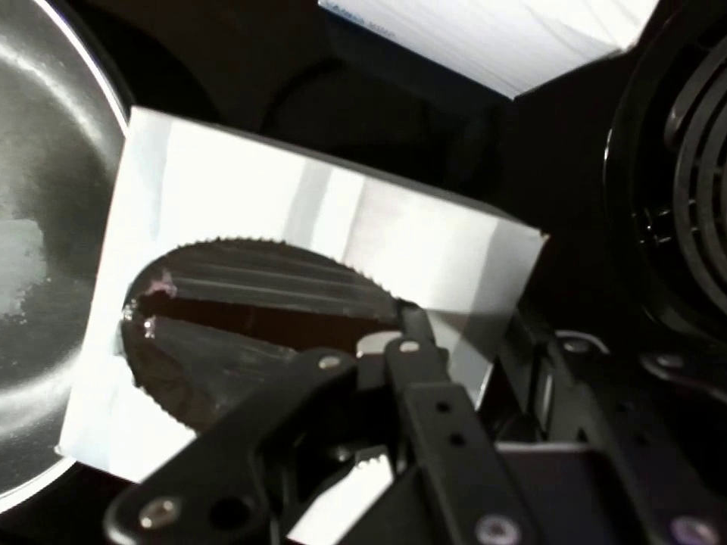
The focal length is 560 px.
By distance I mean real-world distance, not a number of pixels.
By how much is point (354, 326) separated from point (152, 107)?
193mm

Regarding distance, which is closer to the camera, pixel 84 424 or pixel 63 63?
pixel 84 424

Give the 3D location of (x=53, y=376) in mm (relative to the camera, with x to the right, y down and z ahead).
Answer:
(-165, 56, 297)

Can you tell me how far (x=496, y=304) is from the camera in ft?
0.528

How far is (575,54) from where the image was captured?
184 millimetres

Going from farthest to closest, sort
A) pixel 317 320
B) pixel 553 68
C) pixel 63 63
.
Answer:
pixel 63 63 → pixel 553 68 → pixel 317 320

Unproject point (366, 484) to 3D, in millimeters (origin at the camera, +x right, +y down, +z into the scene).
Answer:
(1, 66, 172)

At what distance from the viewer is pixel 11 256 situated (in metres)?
0.219

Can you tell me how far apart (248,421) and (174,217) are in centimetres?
8.2

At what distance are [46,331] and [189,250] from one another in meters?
0.184

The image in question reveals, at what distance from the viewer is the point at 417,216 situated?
0.157 m

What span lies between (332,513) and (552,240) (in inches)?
7.45

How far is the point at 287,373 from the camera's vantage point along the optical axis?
118mm

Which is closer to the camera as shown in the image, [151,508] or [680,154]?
[151,508]

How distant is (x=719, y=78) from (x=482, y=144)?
0.387ft

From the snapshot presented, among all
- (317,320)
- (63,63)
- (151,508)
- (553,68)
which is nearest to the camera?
(151,508)

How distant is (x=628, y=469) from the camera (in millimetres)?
83

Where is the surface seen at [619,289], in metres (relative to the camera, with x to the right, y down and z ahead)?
(0.139, 0.009, 0.302)

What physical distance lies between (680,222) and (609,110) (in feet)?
0.223

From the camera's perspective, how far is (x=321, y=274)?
0.526 feet

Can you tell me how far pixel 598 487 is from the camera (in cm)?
8.9

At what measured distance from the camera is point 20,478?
0.256m

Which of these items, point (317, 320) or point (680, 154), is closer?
point (317, 320)
